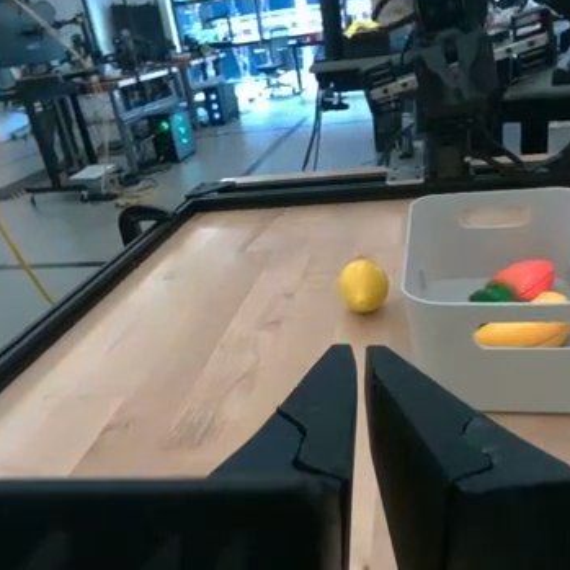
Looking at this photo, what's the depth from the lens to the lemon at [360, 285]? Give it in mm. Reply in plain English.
The depth of the lemon at [360, 285] is 434 mm.
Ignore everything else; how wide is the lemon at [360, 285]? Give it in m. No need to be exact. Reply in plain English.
The lemon at [360, 285] has a width of 0.04 m.
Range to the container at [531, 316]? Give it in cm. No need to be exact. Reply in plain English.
The range from the camera to the container at [531, 316] is 28 cm.
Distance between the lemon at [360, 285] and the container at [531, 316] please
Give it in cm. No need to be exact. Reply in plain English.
Between the lemon at [360, 285] and the container at [531, 316], the distance is 17 cm.
